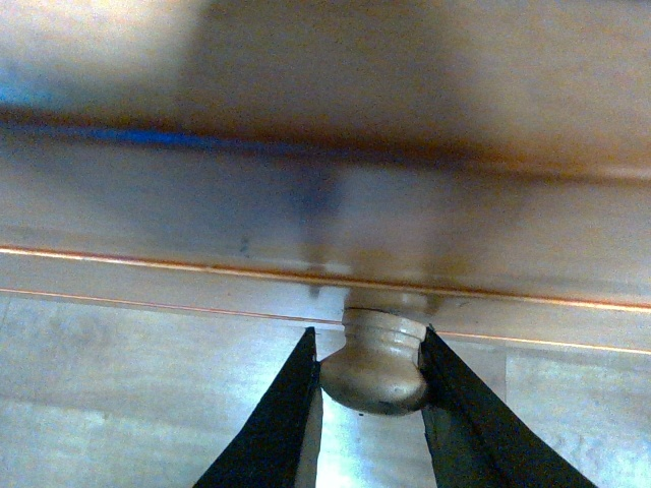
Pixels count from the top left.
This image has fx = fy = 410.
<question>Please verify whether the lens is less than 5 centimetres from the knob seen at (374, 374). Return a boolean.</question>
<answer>False</answer>
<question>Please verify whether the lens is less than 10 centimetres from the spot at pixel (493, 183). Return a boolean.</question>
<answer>True</answer>
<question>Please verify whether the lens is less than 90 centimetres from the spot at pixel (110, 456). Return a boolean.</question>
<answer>True</answer>
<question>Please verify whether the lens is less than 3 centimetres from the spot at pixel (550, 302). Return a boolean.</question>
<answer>False</answer>
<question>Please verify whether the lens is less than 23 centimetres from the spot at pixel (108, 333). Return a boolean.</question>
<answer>False</answer>
